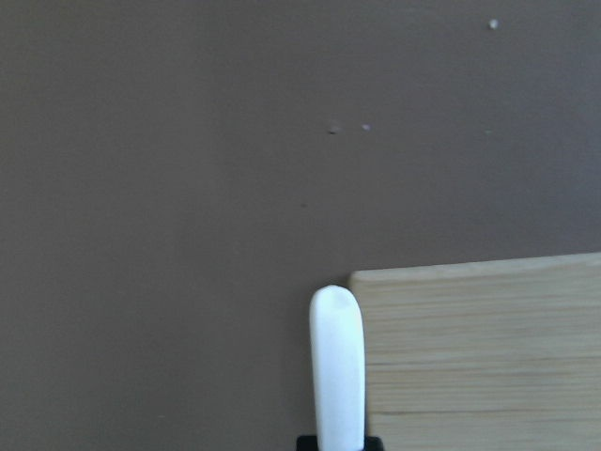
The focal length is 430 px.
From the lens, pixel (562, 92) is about 19 centimeters away.
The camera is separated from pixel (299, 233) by 22 centimeters.
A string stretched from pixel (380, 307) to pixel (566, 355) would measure 8 centimeters.
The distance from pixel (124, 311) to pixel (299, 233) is 11 centimeters.
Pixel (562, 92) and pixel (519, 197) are 5 centimeters apart.
